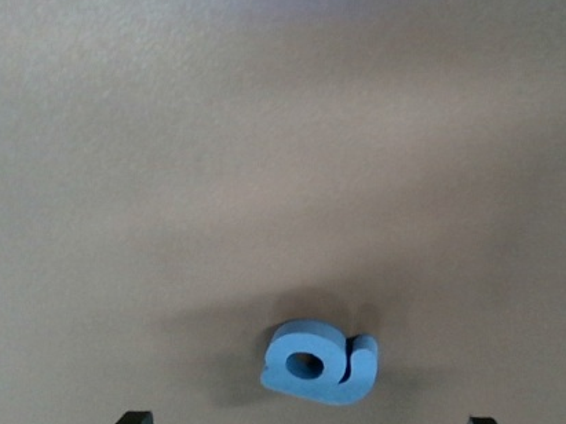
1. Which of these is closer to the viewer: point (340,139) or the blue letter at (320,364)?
Point (340,139)
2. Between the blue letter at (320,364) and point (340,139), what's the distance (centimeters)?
6.9 cm
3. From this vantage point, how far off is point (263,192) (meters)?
0.146 m
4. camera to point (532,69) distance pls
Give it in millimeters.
123 mm
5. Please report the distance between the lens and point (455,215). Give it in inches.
5.5 in
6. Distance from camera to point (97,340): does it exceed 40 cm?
No
